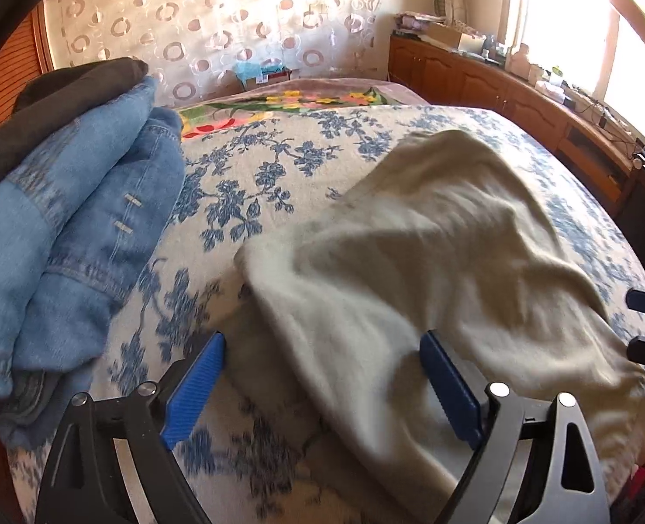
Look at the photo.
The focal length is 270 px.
Query: What's the depth of pixel <203, 395> in this frame, in cm? Roughly is fine. Digits only.
Result: 9
Query: Quick one: depth of pixel <192, 111>, in cm? Roughly is fine. Digits only.
Result: 94
Query: For this image, is pixel <433, 251> less than 6.6 centimeters away from the camera? Write 1 for yes and 0 for no.
Result: 0
Query: In terms of distance from the camera, does pixel <353, 394> exceed pixel <383, 272>? Write 1 for yes and 0 for no.
Result: 0
Query: Estimate how far from the lens pixel <174, 77> is. (Unit: cm) Roughly is fine. Digits only.
Result: 129
